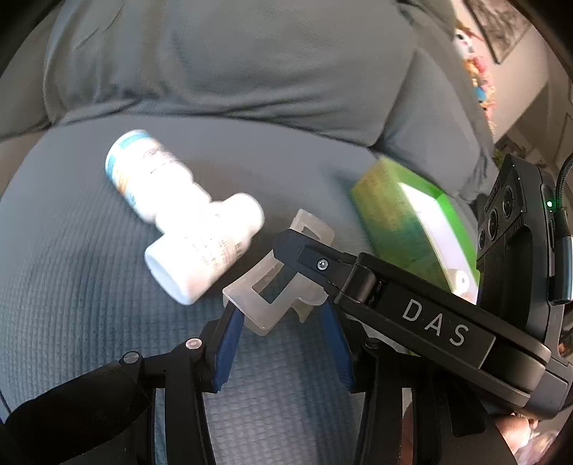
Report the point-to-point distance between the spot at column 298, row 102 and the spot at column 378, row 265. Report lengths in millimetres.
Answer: distance from the spot at column 298, row 102 to the spot at column 378, row 265 is roughly 318 millimeters
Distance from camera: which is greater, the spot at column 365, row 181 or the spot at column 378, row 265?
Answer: Between the spot at column 365, row 181 and the spot at column 378, row 265, the more distant from the lens is the spot at column 365, row 181.
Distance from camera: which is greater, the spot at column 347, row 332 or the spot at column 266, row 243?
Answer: Of the spot at column 347, row 332 and the spot at column 266, row 243, the one farther from the camera is the spot at column 266, row 243.
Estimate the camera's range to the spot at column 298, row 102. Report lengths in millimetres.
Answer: The spot at column 298, row 102 lies at roughly 292 millimeters from the camera.
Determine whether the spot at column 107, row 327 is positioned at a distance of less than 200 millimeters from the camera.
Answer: yes
